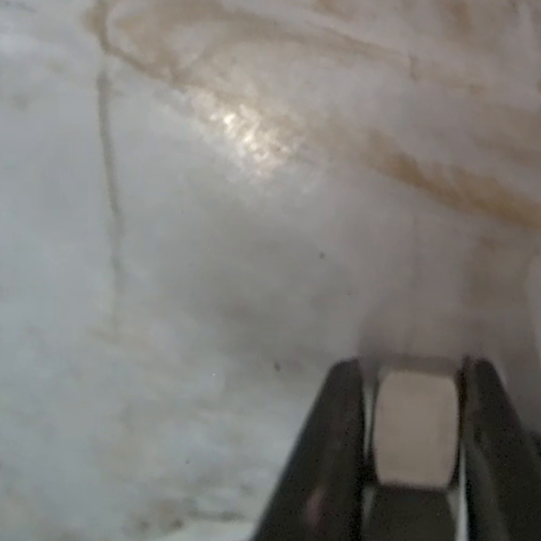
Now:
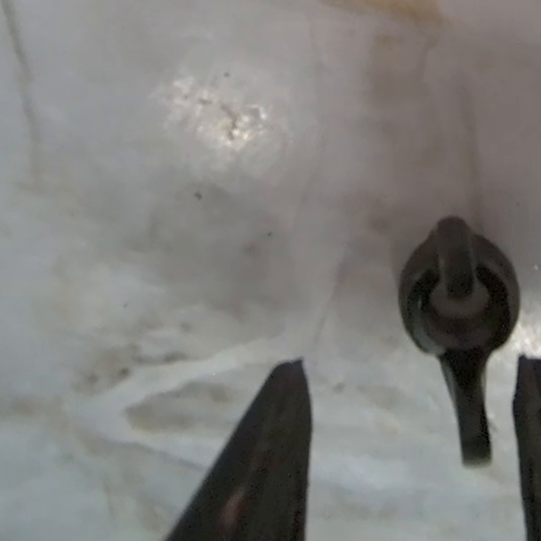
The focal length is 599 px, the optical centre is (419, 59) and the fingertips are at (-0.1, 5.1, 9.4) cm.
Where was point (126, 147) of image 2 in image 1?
[210, 310]
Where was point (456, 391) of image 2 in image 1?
out of view
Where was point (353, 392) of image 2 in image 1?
out of view
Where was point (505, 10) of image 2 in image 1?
out of view
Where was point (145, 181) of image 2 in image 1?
[225, 345]
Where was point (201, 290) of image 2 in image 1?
[267, 456]
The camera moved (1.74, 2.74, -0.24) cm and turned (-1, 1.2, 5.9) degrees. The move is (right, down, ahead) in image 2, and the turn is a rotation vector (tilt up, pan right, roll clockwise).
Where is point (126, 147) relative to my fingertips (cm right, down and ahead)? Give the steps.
Same point in image 1: (210, 310)
Lens distortion: small
Without the rotation = (210, 310) rotated by (1, -1.2, -5.9) degrees = (224, 320)
Shift in y = 320 - 147 = 173 px
Pixels from centre = 320 - 59 = 261 px
Depth = (focal length * move down - pixels from centre * move ahead) / shift = (599 * 2.74 - 261 * (-0.24)) / 173 = (1641.26 - (-62.64)) / 173 = 1703.9 / 173 = 9.8 cm
Right of the camera = (x - centre x) * depth / focal length = (126 - 419) * 9.8 / 599 = -4.8 cm
Down from the camera = (y - centre y) * depth / focal length = (147 - 59) * 9.8 / 599 = 1.4 cm
From the fingertips = (right, down, depth) - fingertips = (-4.8, 1.4, 9.8) - (-0.1, 5.1, 9.4) = (-4.7, -3.7, 0.4) cm
If I closed now, would that point be between the fingertips? no
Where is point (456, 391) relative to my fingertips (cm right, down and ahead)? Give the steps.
Same point in image 1: out of view, so can't triangulate
Depth: about 10.1 cm
Right of the camera: about 0.6 cm
Down from the camera: about 5.2 cm
From the fingertips = (right, down, depth) - fingertips = (0.6, 5.2, 10.1) - (-0.1, 5.1, 9.4) = (0.7, 0.1, 0.7) cm
If I closed now, would that point be between the fingertips? maybe
